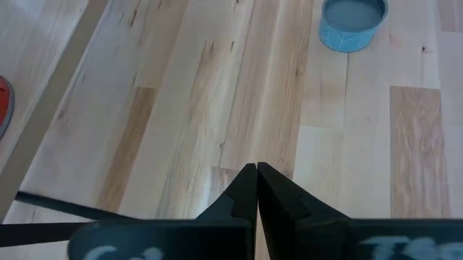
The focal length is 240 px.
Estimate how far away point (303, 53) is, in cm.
27.7
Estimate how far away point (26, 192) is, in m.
0.28
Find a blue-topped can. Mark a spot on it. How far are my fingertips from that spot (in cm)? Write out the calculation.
Where the fingertips would meet: pixel (255, 173), depth ≈ 11.0 cm
Blue-topped can: pixel (352, 17), depth ≈ 25.1 cm
Forward = object depth − fingertip depth = 25.1 − 11.0 = 14.1 cm
Right of the fingertips ≈ 11.8 cm
Down from the fingertips ≈ -14.3 cm
Total distance = √(forward² + right² + down²) = √(14.1² + 11.8² + (-14.3)²) = 23.3 cm
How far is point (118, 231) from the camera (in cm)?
3.5
